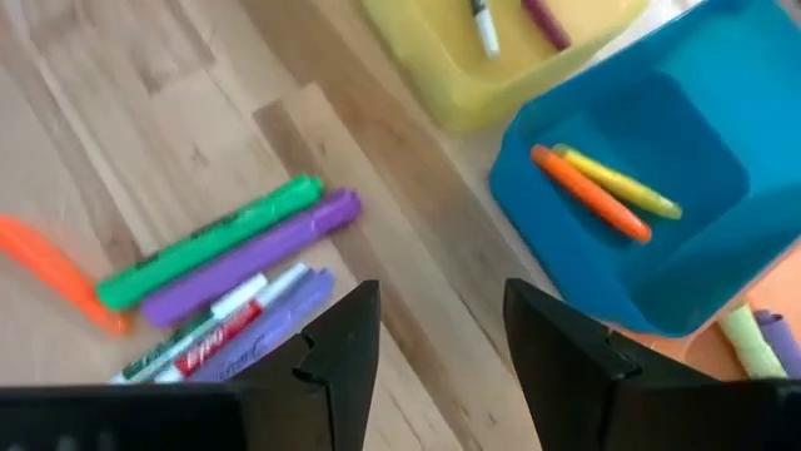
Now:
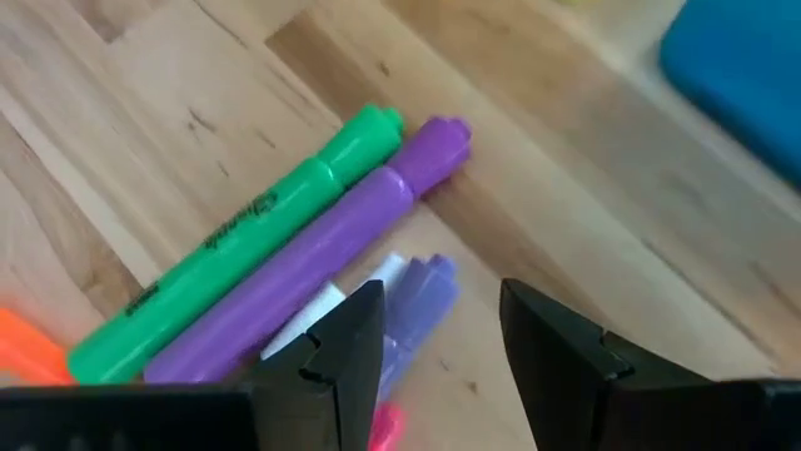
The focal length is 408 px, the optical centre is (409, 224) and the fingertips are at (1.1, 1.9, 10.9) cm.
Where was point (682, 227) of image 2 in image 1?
[475, 279]
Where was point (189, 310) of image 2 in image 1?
[173, 273]
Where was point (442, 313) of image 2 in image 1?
[319, 301]
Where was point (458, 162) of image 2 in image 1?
[349, 217]
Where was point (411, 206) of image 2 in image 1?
[317, 236]
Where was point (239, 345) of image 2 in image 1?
[199, 297]
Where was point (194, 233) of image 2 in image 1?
[183, 227]
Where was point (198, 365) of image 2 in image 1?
[173, 305]
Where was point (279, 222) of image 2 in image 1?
[236, 231]
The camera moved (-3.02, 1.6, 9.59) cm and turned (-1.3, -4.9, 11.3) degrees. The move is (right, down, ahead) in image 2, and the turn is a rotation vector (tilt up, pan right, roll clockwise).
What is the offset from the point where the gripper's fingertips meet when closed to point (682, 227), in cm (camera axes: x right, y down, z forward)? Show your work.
Same point in image 1: (475, 279)
Lens distortion: small
Corrected for the turn = (475, 279) rotated by (1.3, 4.9, -11.3) degrees = (520, 253)
Disparity in x = 520 - 682 = -162 px
Pixels from centre = 520 - 409 = 111 px
Depth = (focal length * move right - pixels from centre * move ahead) / disparity = (408 * (-3.02) - 111 * 9.59) / (-162) = (-1232.16 - 1064.49) / (-162) = -2296.65 / (-162) = 14.2 cm
Right of the camera = (x - centre x) * depth / focal length = (682 - 409) * 14.2 / 408 = 9.5 cm
Down from the camera = (y - centre y) * depth / focal length = (227 - 224) * 14.2 / 408 = 0.1 cm
From the fingertips = (right, down, depth) - fingertips = (9.5, 0.1, 14.2) - (1.1, 1.9, 10.9) = (8.4, -1.8, 3.3) cm
Would the fingertips close on that exact spot? no
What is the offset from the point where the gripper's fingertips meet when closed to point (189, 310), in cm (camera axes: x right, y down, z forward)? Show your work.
Same point in image 1: (173, 273)
Lens distortion: small
Corrected for the turn = (173, 273) rotated by (1.3, 4.9, -11.3) degrees = (230, 302)
Disparity in x = 230 - 189 = 41 px
Pixels from centre = 230 - 409 = -179 px
Depth = (focal length * move right - pixels from centre * move ahead) / disparity = (408 * (-3.02) - (-179) * 9.59) / 41 = (-1232.16 - (-1716.61)) / 41 = 484.45 / 41 = 11.8 cm
Right of the camera = (x - centre x) * depth / focal length = (189 - 409) * 11.8 / 408 = -6.4 cm
Down from the camera = (y - centre y) * depth / focal length = (310 - 224) * 11.8 / 408 = 2.5 cm
From the fingertips = (right, down, depth) - fingertips = (-6.4, 2.5, 11.8) - (1.1, 1.9, 10.9) = (-7.5, 0.6, 0.9) cm
Would the fingertips close on that exact spot? no
